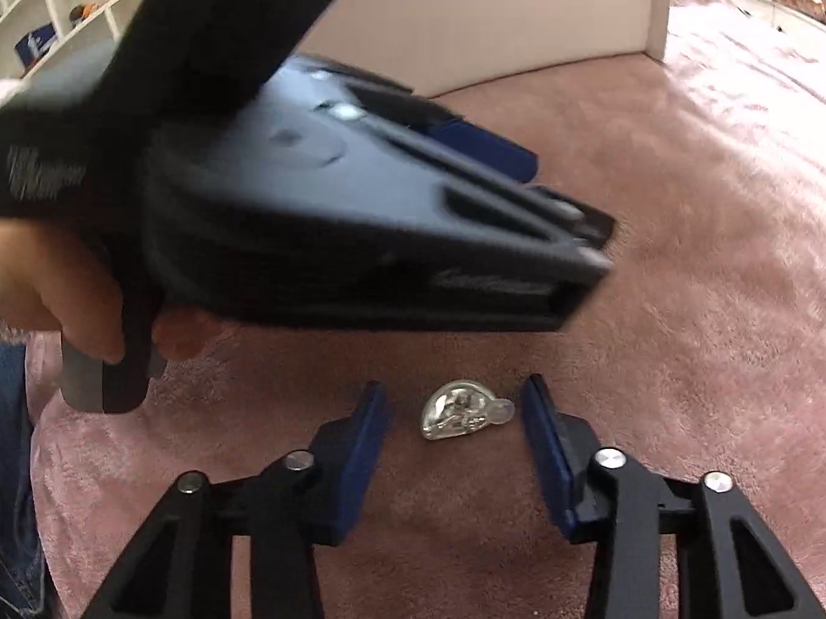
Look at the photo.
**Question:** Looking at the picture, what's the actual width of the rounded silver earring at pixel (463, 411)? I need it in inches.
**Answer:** 0.7 inches

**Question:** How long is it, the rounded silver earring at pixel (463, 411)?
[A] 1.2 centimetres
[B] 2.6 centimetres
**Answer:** B

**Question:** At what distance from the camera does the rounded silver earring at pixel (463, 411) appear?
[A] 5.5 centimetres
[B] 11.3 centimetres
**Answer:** B

